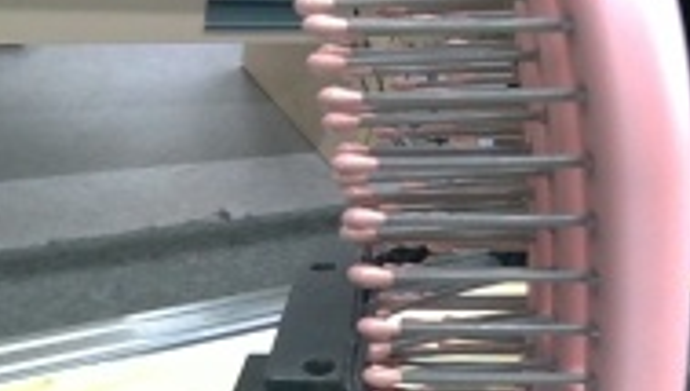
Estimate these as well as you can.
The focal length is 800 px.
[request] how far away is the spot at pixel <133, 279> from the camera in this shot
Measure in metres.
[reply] 1.362
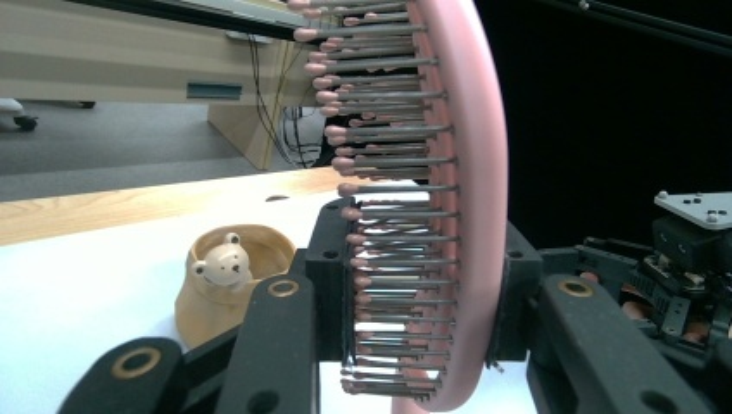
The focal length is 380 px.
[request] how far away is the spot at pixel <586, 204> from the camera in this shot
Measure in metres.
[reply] 1.059
